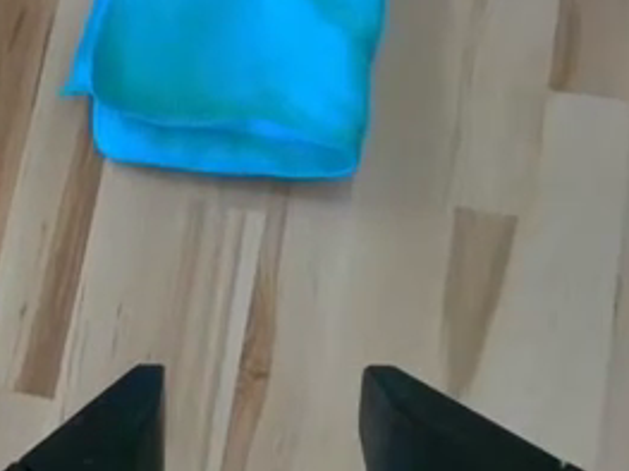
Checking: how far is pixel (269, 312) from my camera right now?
It's about 15.3 inches away.
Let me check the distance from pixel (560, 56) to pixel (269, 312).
Roughly 8.0 inches.
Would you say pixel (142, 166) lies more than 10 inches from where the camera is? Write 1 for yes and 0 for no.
1
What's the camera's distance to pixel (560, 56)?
Somewhere near 16.9 inches.
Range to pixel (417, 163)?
Depth: 16.2 inches.
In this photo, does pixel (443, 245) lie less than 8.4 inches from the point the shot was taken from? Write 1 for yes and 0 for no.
0
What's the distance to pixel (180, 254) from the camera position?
15.4 inches, roughly.
